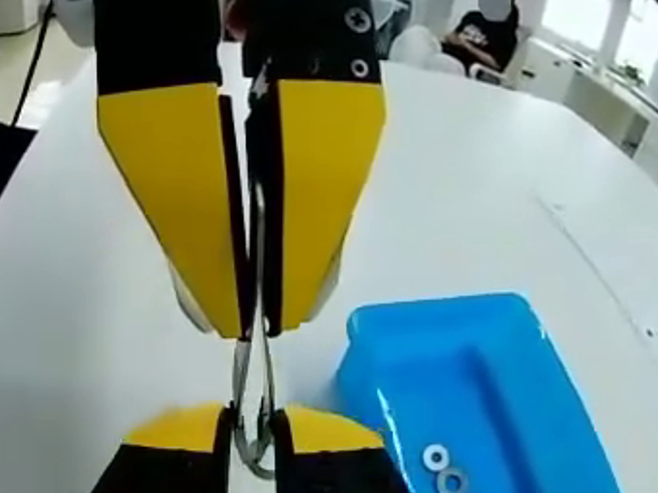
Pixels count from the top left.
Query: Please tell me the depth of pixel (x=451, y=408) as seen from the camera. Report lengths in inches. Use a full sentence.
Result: From the lens, pixel (x=451, y=408) is about 8.8 in away.
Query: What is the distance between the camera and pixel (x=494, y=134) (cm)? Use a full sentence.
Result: Along the camera's viewing axis, pixel (x=494, y=134) is 59.8 cm out.
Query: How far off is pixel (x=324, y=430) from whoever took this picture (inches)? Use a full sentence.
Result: The camera sees pixel (x=324, y=430) at a depth of 3.6 in.
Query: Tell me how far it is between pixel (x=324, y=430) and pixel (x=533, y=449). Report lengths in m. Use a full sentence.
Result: Measured in 3D, the distance from pixel (x=324, y=430) to pixel (x=533, y=449) is 0.182 m.
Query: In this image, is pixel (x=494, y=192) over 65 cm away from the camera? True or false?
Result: false
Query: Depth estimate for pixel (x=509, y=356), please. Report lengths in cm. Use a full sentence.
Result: Relative to the camera, pixel (x=509, y=356) sits at a depth of 23.3 cm.
